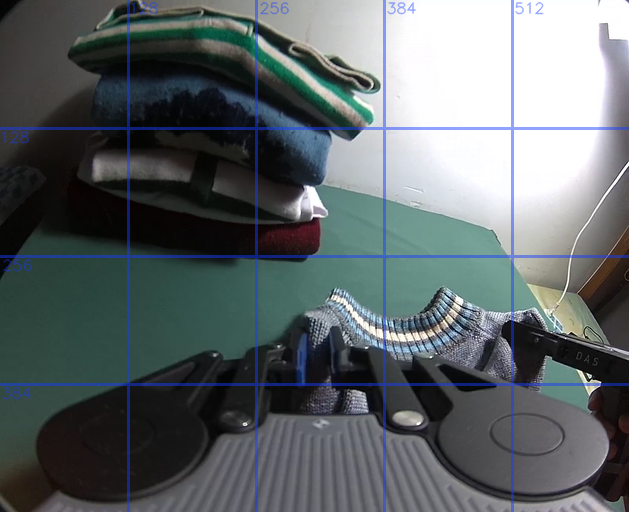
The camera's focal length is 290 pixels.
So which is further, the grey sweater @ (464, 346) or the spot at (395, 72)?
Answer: spot at (395, 72)
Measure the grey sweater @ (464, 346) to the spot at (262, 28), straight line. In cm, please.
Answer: 30.4
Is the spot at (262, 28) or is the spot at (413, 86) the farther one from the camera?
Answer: spot at (413, 86)
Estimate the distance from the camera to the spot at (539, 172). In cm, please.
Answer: 53.1
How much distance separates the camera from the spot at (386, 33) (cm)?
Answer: 33.0
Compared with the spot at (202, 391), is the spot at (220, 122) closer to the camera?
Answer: no
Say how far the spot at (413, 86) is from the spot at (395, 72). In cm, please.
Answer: 3.9
